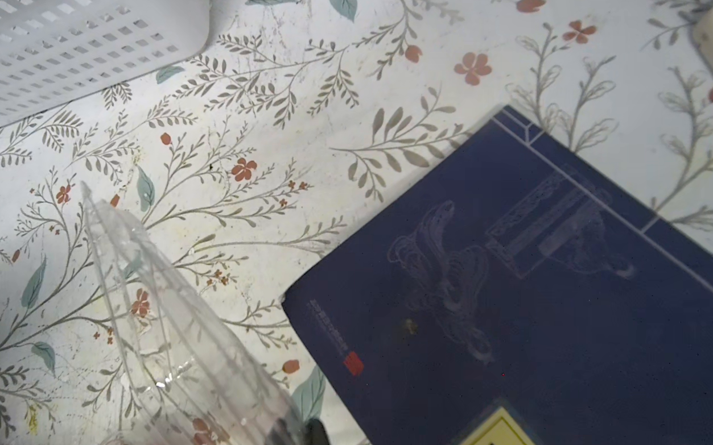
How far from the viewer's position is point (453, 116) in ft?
0.640

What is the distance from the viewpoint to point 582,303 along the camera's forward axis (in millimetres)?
149

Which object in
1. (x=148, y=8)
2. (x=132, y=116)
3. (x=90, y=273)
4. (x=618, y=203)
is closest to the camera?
(x=618, y=203)

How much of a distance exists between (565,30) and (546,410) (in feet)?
0.515

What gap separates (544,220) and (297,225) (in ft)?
0.357

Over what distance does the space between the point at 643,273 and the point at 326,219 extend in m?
0.124

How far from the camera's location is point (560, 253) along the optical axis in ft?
0.512

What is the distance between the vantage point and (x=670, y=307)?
0.146 metres

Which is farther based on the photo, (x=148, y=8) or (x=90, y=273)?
(x=90, y=273)

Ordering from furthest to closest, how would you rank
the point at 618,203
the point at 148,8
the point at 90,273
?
1. the point at 90,273
2. the point at 148,8
3. the point at 618,203

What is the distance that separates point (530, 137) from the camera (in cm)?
17.4

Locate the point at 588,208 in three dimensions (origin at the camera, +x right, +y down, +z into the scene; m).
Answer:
(0.086, -0.005, 0.160)

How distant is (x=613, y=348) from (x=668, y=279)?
0.098 ft

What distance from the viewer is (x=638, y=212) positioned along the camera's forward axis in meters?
0.158

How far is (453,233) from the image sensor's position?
0.534 feet

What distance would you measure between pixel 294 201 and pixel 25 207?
20.5cm

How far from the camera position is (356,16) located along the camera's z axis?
225 millimetres

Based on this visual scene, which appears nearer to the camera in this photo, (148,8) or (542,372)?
(542,372)

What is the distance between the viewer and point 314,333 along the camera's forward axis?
0.480 ft

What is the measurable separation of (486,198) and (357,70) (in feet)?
0.325

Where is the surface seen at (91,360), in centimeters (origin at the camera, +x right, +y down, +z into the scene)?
(-15.0, 7.3, 19.7)

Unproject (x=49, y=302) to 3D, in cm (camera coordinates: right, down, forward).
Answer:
(-19.2, 4.7, 21.4)
